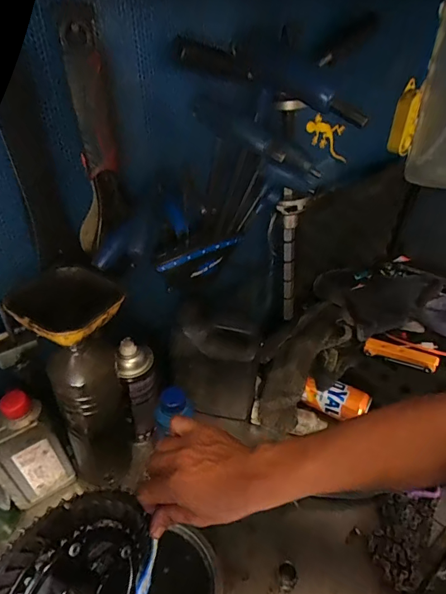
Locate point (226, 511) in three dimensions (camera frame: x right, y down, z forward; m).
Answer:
(0.003, 0.210, 0.393)

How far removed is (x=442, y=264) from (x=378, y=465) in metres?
0.64

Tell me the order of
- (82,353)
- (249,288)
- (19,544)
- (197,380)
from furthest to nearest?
(249,288) > (197,380) > (82,353) > (19,544)

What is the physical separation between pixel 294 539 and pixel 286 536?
0.01 meters

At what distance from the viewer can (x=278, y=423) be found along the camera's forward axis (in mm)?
620

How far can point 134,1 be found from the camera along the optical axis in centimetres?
36.9

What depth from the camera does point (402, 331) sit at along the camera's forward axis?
2.343 ft

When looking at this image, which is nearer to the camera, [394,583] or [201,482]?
[201,482]

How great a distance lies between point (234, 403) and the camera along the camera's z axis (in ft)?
2.09

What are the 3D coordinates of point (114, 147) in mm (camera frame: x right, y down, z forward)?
(-111, -152, 406)

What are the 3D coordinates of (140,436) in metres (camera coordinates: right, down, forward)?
(-0.125, 0.212, 0.608)

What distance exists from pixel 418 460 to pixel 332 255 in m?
0.53

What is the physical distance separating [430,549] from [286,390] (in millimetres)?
267

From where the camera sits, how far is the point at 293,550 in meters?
0.50

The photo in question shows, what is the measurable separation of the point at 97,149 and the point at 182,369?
336 mm

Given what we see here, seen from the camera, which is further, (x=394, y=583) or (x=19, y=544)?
(x=394, y=583)

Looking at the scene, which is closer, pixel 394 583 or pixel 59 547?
pixel 59 547

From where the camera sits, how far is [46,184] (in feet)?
1.36

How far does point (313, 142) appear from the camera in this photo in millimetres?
623

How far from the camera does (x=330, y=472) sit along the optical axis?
40.2 cm

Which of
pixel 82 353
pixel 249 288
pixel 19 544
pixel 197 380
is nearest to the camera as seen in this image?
pixel 19 544

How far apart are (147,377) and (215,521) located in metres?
0.21

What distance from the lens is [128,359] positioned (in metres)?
0.53
